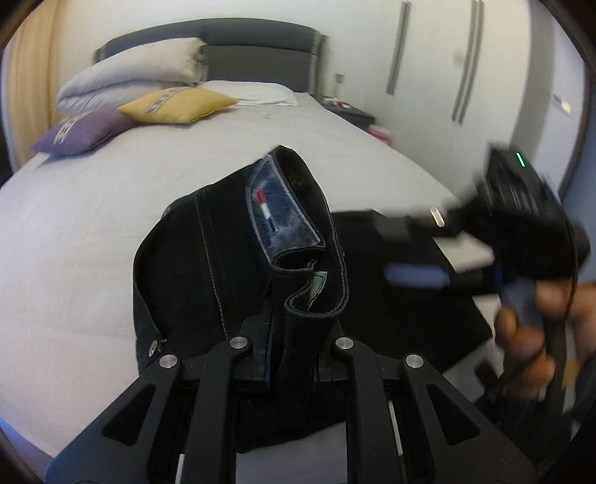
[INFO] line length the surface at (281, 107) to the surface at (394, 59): 1.39 meters
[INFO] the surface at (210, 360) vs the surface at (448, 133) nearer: The surface at (210, 360)
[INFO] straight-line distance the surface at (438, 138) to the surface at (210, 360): 1.87 meters
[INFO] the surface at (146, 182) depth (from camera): 0.43 meters
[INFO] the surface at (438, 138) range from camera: 1.34 meters
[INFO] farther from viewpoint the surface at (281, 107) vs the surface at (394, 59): The surface at (394, 59)
